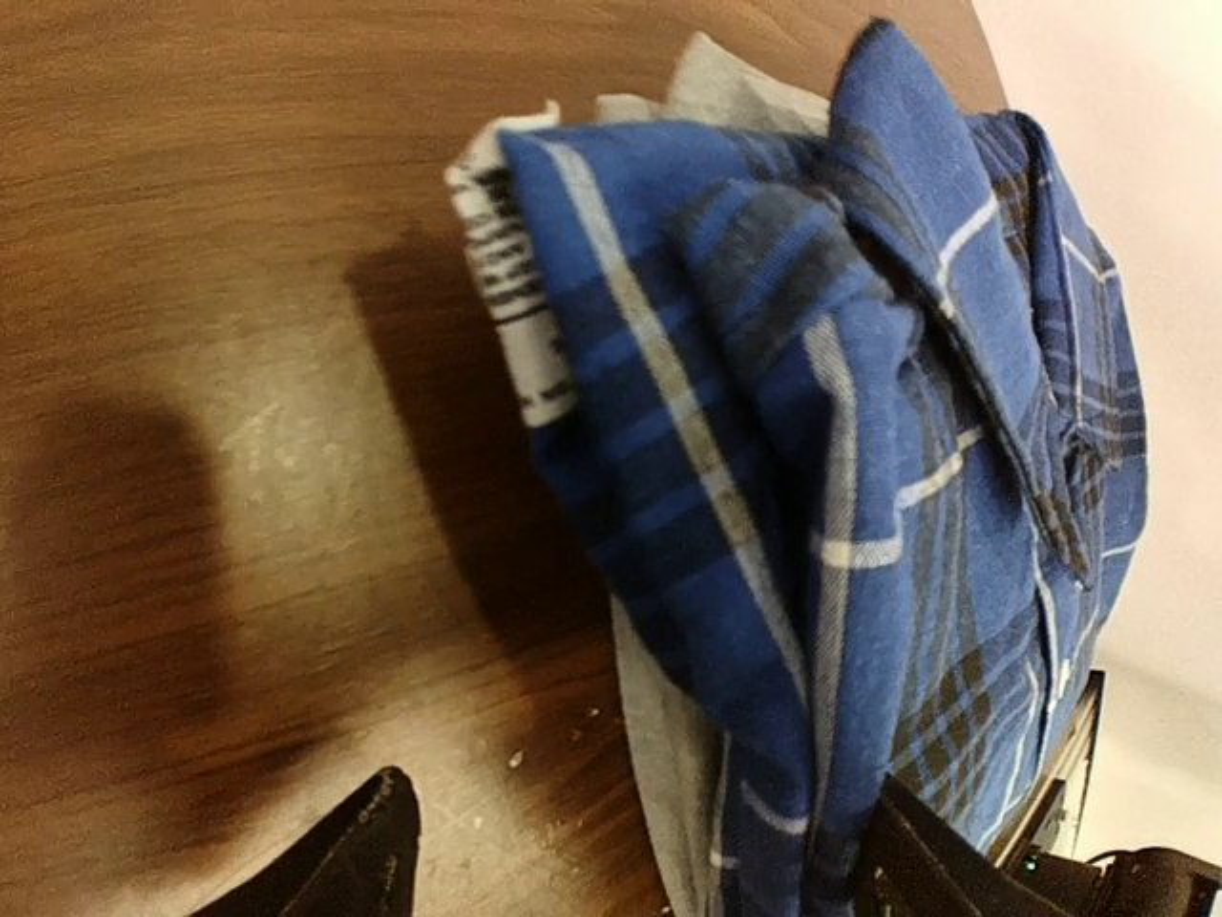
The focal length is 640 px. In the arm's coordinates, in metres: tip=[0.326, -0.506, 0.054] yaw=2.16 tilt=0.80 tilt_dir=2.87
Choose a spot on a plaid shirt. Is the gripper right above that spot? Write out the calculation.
Plaid shirt: at (842, 459)
Spot straight below the gripper: (506, 734)
Error right in the image ~ 0.005 m
Error up in the image ~ 0.054 m
Image right, in the arm's axes = (cos(yaw), sin(yaw)) = (cos(2.16), sin(2.16)) = (-0.556, 0.831)
Image up, in the arm's axes = (-sin(yaw), cos(yaw)) = (-0.831, -0.556)
Move = error right * image right + error up * image up = 0.005 * (-0.556, 0.831) + 0.054 * (-0.831, -0.556) = (-0.048, -0.026) m
Target = tip + move = (0.326, -0.506) + (-0.048, -0.026) = (0.278, -0.532) m
Length of the move = sqrt((-0.048)**2 + (-0.026)**2) = 0.055 m
Lined up (within 0.02 m)? 0.055 >= 0.02, so no
